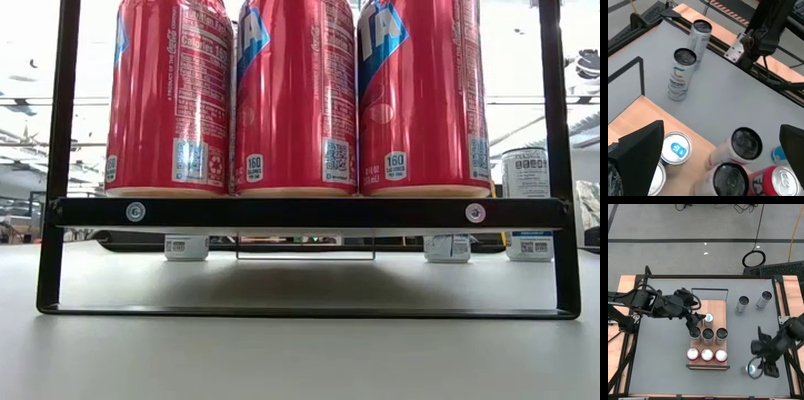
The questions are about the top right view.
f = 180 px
(1) Distance, the blue-topped cans at (676, 149) to the point at (758, 119)?
Solution: about 358 millimeters
(2) Depth of the blue-topped cans at (676, 149) from the viewer?
Solution: about 265 millimeters
(3) What's the depth of the point at (687, 185) in this frame?
Solution: about 358 millimeters
(4) Where along the depth axis is the point at (758, 119), counting from the camera?
Solution: about 556 millimeters
